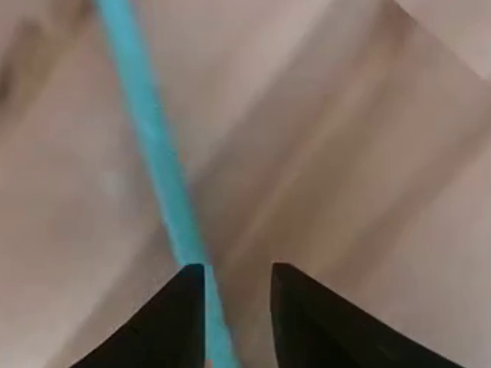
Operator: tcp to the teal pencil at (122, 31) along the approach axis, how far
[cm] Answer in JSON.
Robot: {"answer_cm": 2.4}
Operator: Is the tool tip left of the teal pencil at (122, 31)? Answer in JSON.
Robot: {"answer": false}
